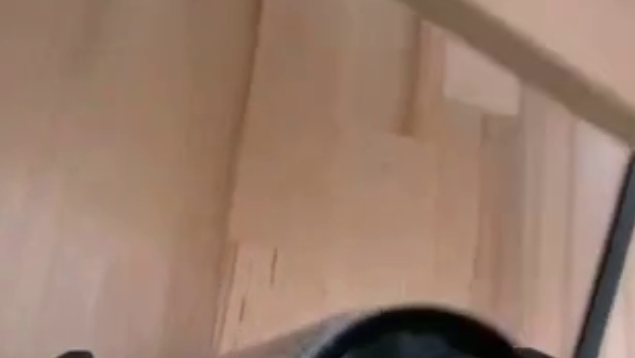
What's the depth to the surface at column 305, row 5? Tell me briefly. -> 32.2 cm.
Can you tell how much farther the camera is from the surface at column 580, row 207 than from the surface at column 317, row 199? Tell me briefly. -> About 5.2 cm.
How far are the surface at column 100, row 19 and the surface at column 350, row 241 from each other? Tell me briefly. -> Estimated: 14.1 cm.
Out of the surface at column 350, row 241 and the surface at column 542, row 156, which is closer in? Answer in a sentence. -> The surface at column 350, row 241 is the nearer one.
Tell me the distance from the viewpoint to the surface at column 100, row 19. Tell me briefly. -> 28.2 cm from the camera.
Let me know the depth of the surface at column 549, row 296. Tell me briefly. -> Around 32.1 cm.
